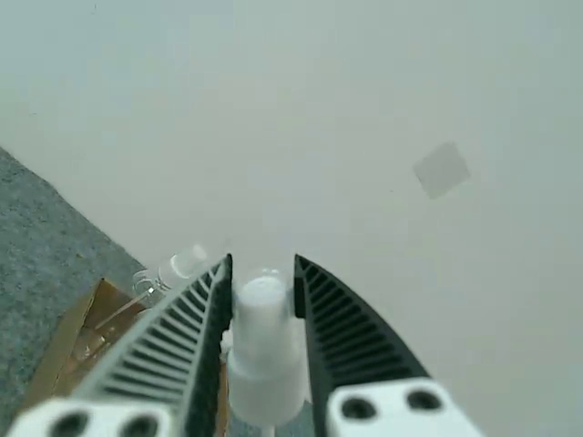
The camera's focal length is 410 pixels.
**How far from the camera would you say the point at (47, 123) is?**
523 millimeters

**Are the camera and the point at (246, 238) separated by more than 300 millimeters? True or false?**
true

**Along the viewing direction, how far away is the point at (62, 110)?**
522 millimeters

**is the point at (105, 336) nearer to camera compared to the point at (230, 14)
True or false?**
true

